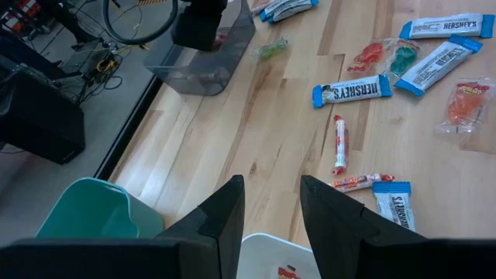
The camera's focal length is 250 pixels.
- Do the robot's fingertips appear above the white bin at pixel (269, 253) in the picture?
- yes
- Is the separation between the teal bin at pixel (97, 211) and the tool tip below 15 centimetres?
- no
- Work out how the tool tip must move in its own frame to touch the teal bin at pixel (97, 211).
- left 24.0 centimetres, down 17.0 centimetres and forward 21.7 centimetres
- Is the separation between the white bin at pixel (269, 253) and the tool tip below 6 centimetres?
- no
